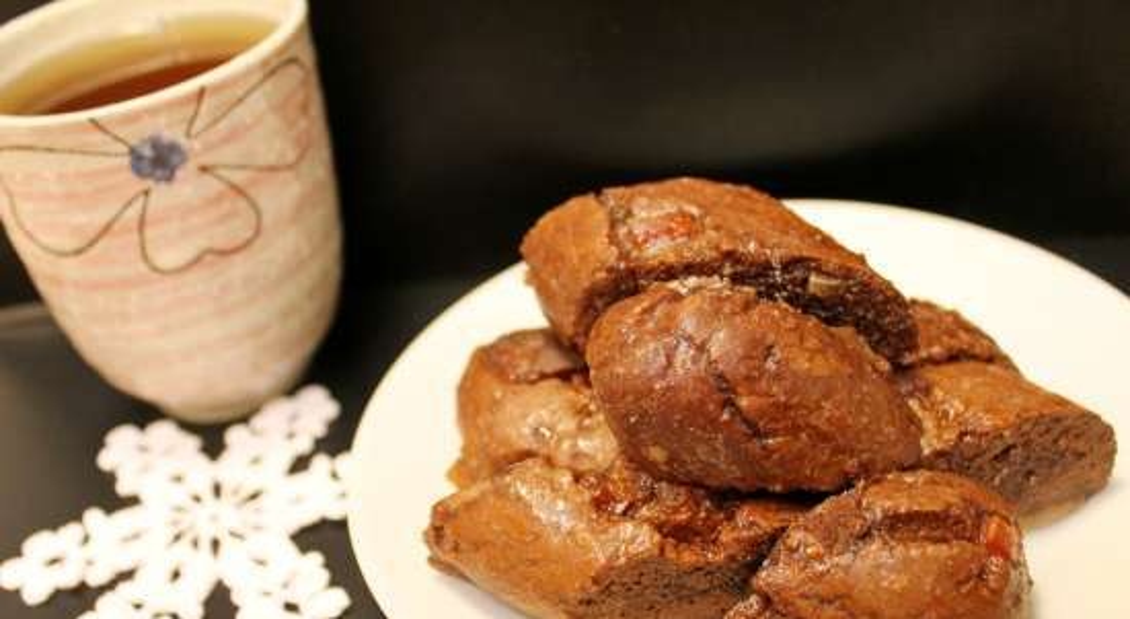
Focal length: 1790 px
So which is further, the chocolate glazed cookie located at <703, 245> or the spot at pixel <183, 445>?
The spot at pixel <183, 445>

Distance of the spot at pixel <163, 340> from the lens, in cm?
About 42.6 cm

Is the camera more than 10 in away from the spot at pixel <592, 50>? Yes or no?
Yes

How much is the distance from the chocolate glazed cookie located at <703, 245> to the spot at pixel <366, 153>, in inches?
About 5.5 in

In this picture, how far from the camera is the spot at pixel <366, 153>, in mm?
About 478 mm

